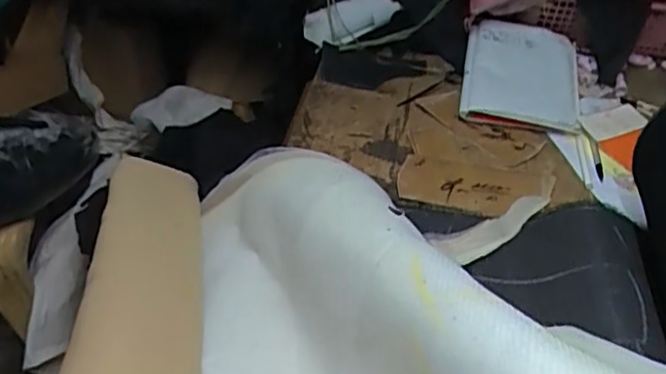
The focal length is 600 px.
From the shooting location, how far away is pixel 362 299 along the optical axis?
44.9 cm

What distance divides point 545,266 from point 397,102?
31.0cm

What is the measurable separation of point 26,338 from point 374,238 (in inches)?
36.12

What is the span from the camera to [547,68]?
0.789 metres

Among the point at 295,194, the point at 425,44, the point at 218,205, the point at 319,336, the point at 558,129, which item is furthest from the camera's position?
the point at 425,44

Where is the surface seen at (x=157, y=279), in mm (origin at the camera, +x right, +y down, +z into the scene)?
(-170, 89, 588)

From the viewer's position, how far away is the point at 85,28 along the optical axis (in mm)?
1247

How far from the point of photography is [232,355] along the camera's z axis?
20.40 inches

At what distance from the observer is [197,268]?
600mm

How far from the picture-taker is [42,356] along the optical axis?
113.0 centimetres

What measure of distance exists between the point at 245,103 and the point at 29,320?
22.57 inches

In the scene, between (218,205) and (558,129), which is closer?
(218,205)

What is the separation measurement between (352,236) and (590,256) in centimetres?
22.8

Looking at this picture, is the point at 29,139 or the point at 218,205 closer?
the point at 218,205

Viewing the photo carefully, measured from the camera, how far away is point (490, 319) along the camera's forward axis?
1.187ft

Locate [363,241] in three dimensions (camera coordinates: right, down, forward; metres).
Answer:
(0.023, 0.041, 0.456)

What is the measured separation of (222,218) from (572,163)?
403 mm

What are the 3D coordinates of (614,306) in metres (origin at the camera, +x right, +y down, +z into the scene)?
(0.235, 0.099, 0.496)

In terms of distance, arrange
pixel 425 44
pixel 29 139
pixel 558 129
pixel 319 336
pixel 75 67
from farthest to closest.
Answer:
pixel 75 67 > pixel 29 139 > pixel 425 44 > pixel 558 129 > pixel 319 336

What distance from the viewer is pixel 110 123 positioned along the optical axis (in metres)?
1.306

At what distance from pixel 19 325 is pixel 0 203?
0.240 m

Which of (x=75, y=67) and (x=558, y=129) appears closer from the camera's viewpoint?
(x=558, y=129)

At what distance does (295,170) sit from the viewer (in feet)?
1.846
